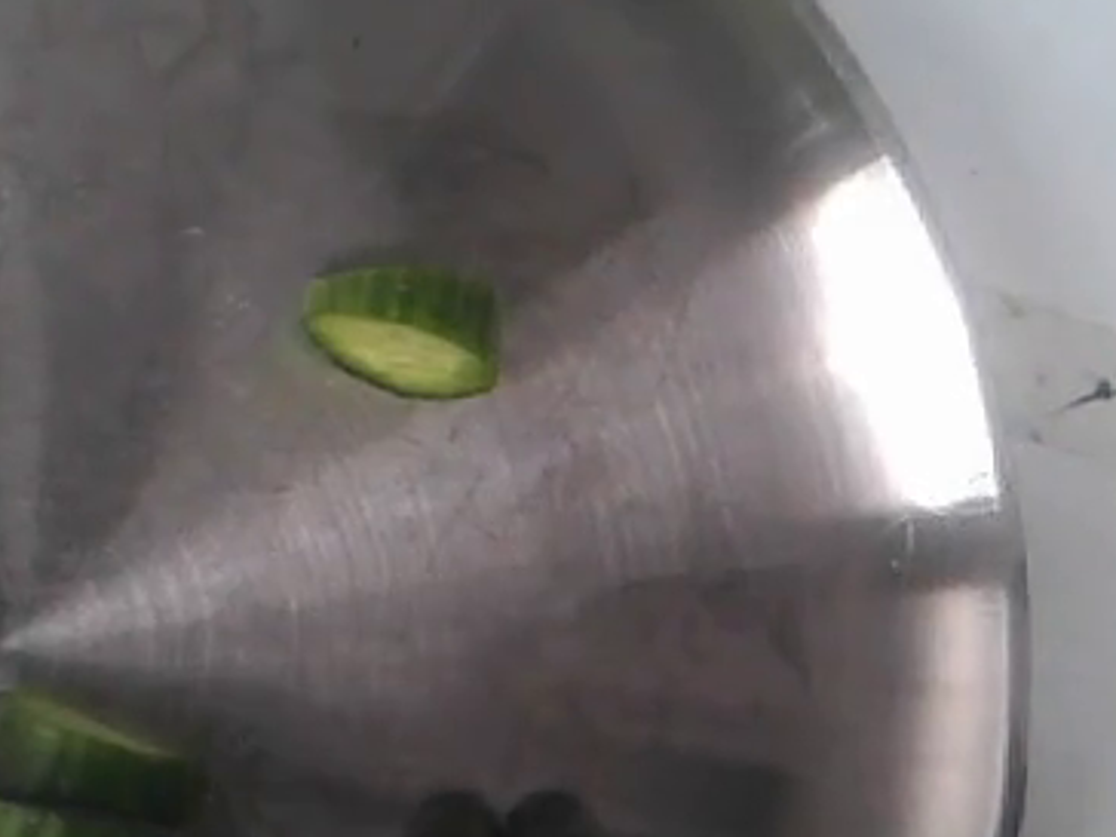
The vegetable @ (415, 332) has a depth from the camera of 175 millimetres.
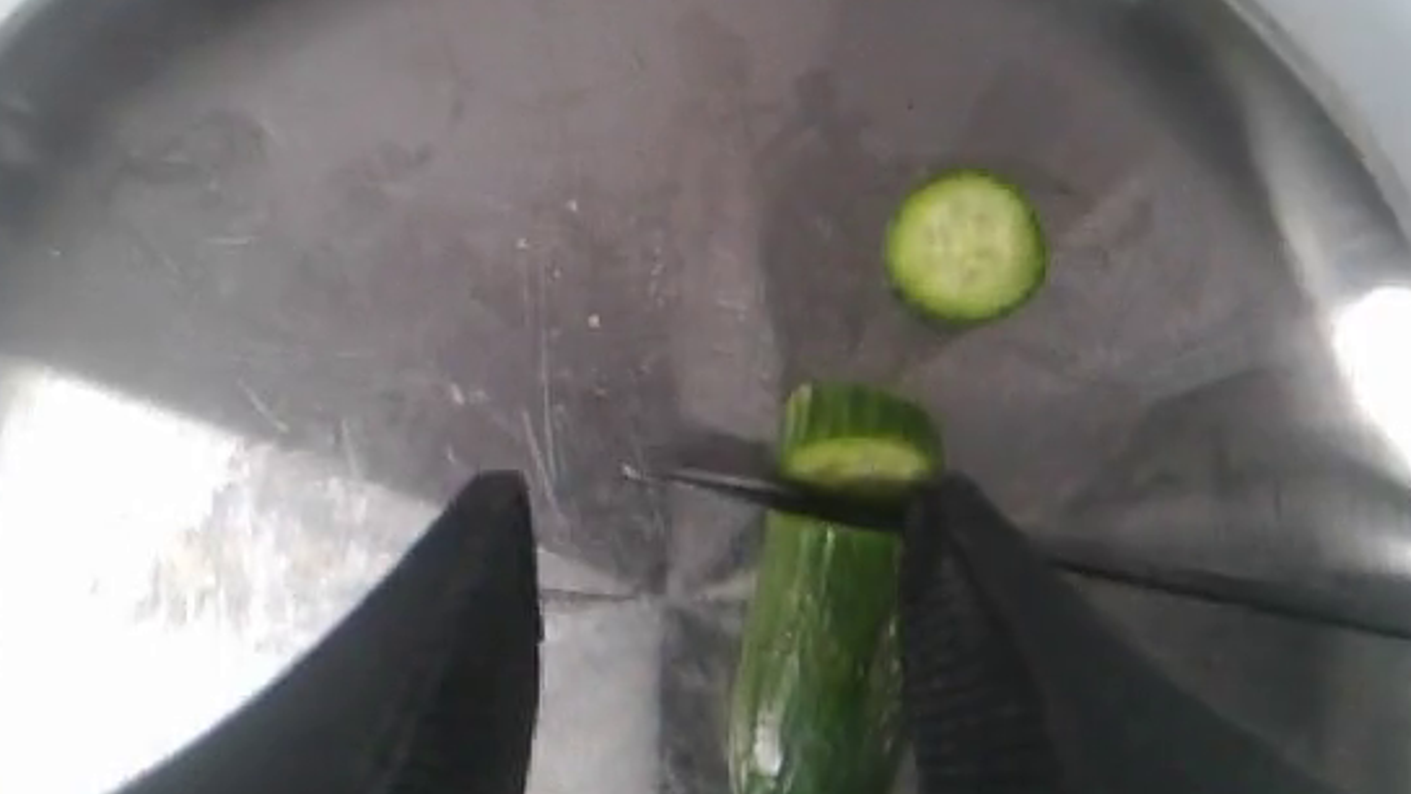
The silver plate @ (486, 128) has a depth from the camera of 204 millimetres.
